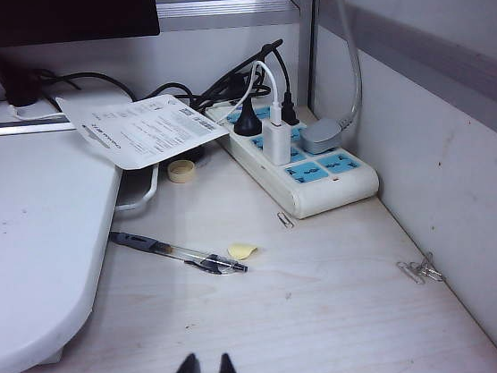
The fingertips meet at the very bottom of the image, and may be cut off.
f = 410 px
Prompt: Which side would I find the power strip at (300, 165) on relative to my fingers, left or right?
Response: My answer: right.

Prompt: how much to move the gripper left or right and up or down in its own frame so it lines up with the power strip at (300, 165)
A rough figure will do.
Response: Go 6 centimeters to the right and 10 centimeters down.

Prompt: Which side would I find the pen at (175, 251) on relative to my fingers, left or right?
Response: My answer: left.

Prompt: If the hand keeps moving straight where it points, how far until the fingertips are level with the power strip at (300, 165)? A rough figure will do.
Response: 32 centimeters in the pointing direction.

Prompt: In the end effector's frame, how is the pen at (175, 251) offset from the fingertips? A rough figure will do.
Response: The TCP reaches the pen at (175, 251) after a tool-frame translation of 6 centimeters to the left, 14 centimeters down and 22 centimeters forward.

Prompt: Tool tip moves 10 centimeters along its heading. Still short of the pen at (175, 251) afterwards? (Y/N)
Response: Y

